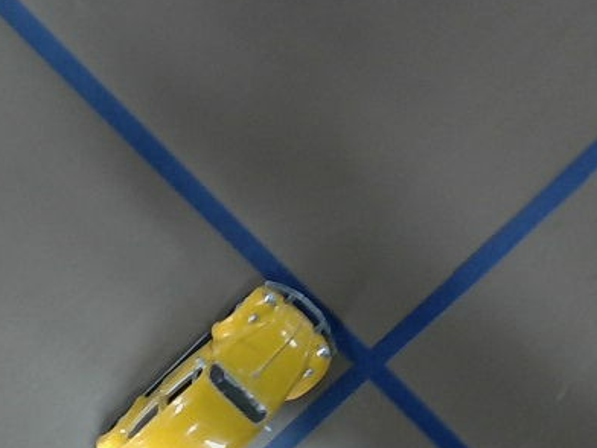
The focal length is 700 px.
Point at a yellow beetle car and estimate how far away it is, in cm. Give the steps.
Pixel: (265, 354)
Endpoints: (177, 362), (249, 441)
Size in pixels = sqrt((249 - 177)**2 + (441 - 362)**2) = 107 px
Physical size ~ 4.8 cm
Distance from the camera = focal length * physical size / size in pixels = 700 * 4.8 / 107 = 31.4 cm
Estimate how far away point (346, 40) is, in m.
0.294
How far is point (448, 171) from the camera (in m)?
0.306
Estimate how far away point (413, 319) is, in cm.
32.1
